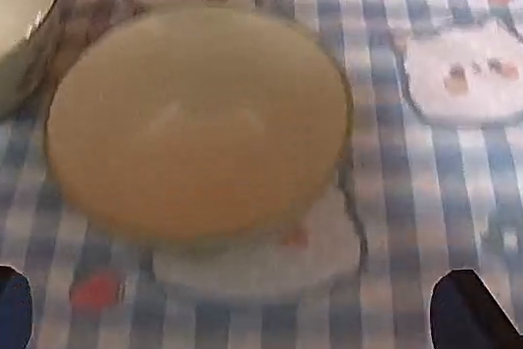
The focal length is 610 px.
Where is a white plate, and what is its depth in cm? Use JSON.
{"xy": [198, 124], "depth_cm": 28.2}
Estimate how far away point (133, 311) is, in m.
0.260
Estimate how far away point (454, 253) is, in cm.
26.6
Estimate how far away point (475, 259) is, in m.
0.263
